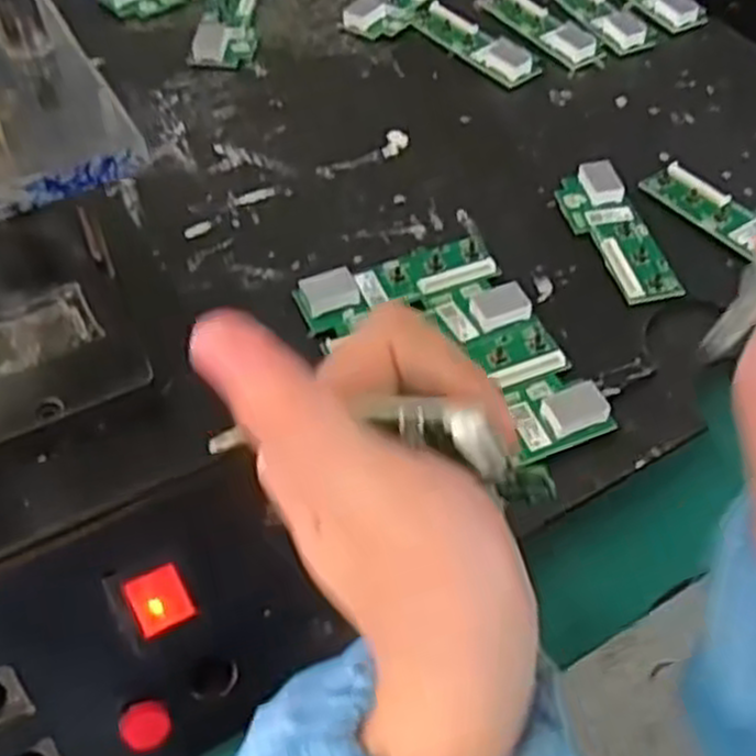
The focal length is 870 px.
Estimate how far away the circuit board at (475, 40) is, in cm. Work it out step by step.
Edges: (421, 10), (533, 77)
Actual size ≈ 8.7 cm
Size in the image = sqrt((533 - 421)^2 + (77 - 10)^2) = 131 px
Depth = focal length * actual size / size in the image = 870 * 8.7 / 131 = 57.8 cm
